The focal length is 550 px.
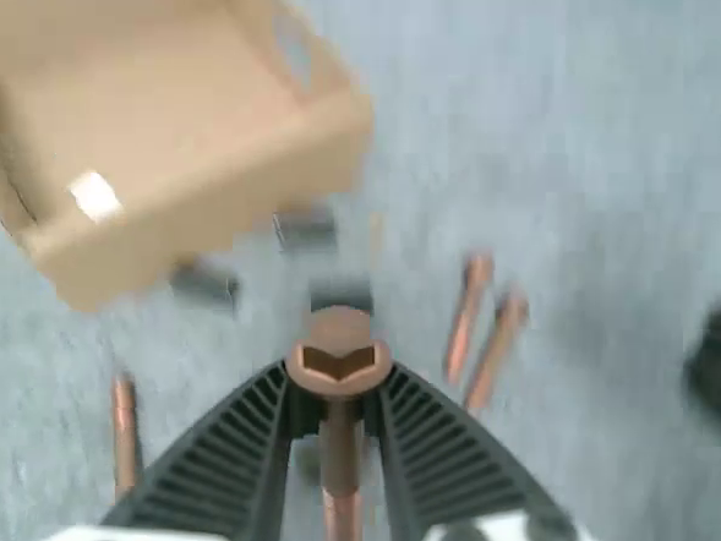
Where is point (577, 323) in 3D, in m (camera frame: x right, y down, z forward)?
(0.131, 0.032, 0.332)

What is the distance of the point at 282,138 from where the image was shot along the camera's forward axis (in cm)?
29.0

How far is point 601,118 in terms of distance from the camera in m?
0.420

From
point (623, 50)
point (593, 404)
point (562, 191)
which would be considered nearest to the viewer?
point (593, 404)

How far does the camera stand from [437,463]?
90mm

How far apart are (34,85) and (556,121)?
0.370 meters

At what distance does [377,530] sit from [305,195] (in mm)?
192

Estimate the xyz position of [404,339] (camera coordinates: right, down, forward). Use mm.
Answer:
(25, 40, 316)

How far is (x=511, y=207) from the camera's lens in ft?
1.215

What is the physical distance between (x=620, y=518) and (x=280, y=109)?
325 millimetres

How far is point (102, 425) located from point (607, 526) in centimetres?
25.7

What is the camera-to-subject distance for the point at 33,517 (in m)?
0.254

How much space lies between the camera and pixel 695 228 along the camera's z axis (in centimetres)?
37.7

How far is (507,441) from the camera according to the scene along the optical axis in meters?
0.292

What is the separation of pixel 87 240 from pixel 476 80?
0.305 metres

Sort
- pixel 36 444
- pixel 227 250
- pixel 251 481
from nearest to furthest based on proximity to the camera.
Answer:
pixel 251 481 < pixel 36 444 < pixel 227 250

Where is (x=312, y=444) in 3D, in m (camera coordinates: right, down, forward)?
(-0.023, 0.085, 0.269)

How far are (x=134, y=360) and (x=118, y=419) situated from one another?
3.5cm

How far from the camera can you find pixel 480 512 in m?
0.079

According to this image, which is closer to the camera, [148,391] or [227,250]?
[148,391]

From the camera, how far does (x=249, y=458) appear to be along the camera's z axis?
9.2cm

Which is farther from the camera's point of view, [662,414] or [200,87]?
[200,87]
